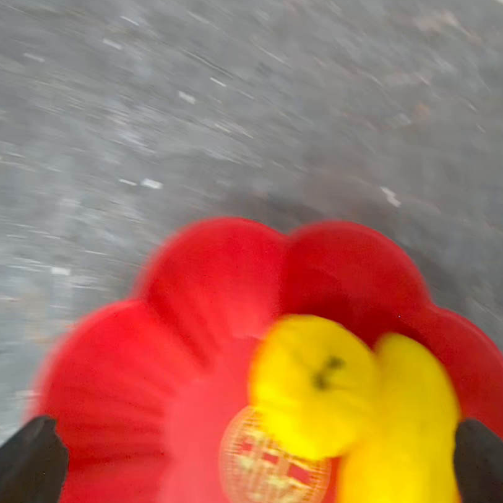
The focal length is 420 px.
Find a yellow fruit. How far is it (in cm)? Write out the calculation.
Position in the image: (313, 370)
Opposite edges: (257, 349), (365, 423)
Span in the image = √((365 - 257)² + (423 - 349)²) = 131 px
Real span ≈ 6.1 cm
Distance from the camera = focal length × real span / span in the image = 420 × 6.1 / 131 = 19.6 cm
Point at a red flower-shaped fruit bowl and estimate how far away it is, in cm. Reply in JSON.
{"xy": [185, 491], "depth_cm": 22.9}
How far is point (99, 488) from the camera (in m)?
0.212
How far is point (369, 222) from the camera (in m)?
0.293
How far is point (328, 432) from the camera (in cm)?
19.3
